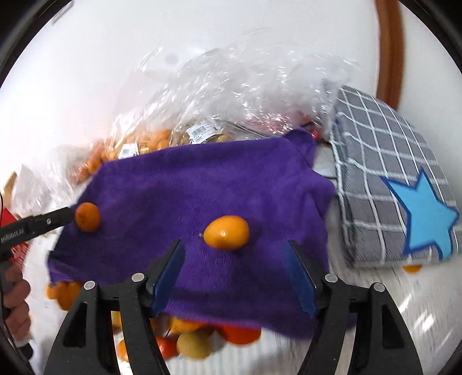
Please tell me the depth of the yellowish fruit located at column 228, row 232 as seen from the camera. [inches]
5.9in
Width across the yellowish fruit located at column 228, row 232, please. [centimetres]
4.2cm
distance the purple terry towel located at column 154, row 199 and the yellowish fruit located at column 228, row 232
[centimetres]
13.2cm
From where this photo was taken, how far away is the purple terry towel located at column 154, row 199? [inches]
8.9in
